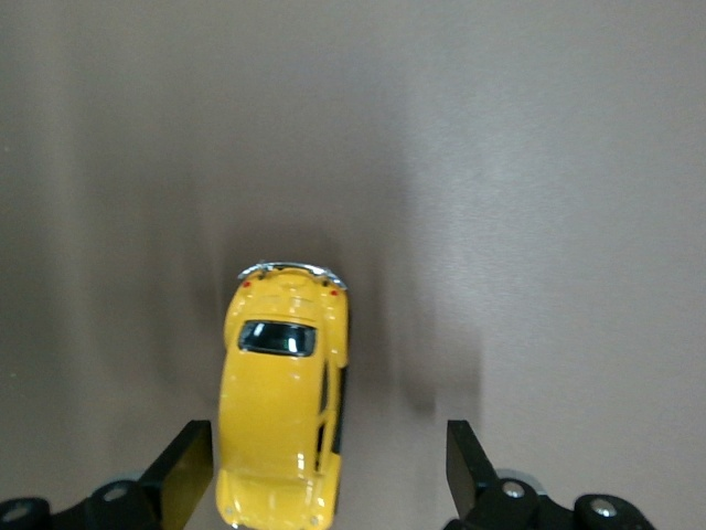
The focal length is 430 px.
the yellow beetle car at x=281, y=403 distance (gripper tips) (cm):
4.0
